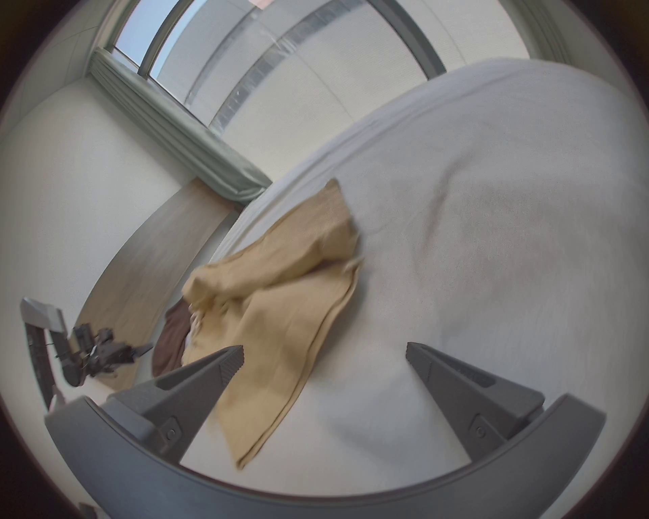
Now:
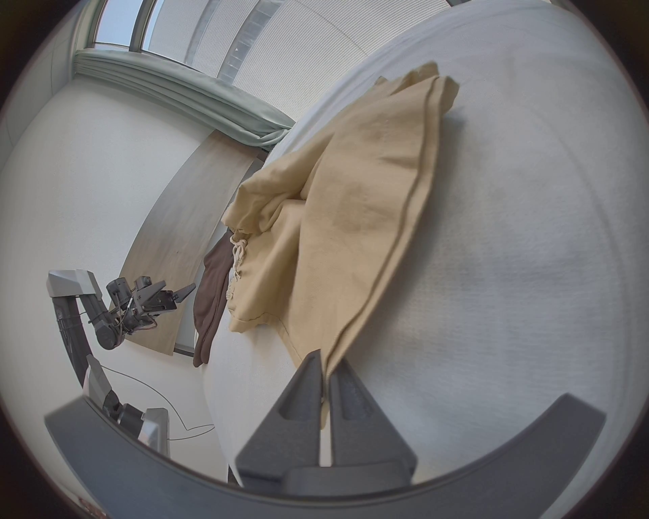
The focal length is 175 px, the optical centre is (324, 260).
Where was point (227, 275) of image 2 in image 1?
[184, 339]
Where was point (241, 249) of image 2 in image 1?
[198, 320]
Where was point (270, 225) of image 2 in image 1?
[221, 313]
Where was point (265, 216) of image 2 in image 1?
[217, 304]
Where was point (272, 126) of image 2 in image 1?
[250, 183]
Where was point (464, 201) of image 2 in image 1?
[332, 372]
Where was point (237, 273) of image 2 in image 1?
[193, 343]
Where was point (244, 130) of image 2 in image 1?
[224, 183]
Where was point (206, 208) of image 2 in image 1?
[175, 255]
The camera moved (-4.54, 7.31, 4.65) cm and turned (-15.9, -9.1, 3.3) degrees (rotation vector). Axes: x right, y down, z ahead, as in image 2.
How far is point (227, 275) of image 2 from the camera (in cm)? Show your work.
Same point in image 1: (184, 339)
Lens distortion: too large to triangulate
Depth ≈ 40.1 cm
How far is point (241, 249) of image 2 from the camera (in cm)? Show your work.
Same point in image 1: (198, 320)
Lens distortion: too large to triangulate
Depth ≈ 35.9 cm
